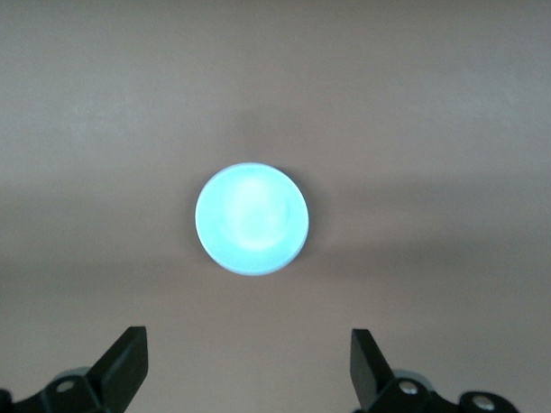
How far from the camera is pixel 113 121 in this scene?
39.8 cm

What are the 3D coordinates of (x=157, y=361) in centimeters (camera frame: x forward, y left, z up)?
(44.8, 15.3, -20.1)

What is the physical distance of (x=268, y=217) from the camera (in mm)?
412

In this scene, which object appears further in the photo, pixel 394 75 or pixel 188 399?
pixel 188 399

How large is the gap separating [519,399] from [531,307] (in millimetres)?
123

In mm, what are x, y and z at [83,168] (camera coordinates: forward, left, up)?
(409, 226, 45)

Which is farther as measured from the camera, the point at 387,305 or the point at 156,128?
the point at 387,305

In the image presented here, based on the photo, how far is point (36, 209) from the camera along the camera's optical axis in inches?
16.49

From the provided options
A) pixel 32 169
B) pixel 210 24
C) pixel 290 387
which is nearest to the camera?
pixel 210 24

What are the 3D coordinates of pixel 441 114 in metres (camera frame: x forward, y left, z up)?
(0.388, -0.185, 0.103)

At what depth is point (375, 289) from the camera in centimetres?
42.4

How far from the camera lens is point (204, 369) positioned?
448mm

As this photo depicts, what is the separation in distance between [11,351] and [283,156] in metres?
0.437

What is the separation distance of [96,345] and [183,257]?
171mm

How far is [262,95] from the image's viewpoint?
1.279 ft

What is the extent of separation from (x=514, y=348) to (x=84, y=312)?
54.4 centimetres

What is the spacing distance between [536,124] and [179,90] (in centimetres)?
40.0

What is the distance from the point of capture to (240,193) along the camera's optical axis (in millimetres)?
406

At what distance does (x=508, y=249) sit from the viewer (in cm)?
41.1

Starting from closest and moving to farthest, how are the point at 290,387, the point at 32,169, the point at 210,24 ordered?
the point at 210,24, the point at 32,169, the point at 290,387

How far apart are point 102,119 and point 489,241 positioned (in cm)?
47.4

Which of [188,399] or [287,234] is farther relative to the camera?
[188,399]

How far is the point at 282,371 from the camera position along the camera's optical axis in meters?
0.445
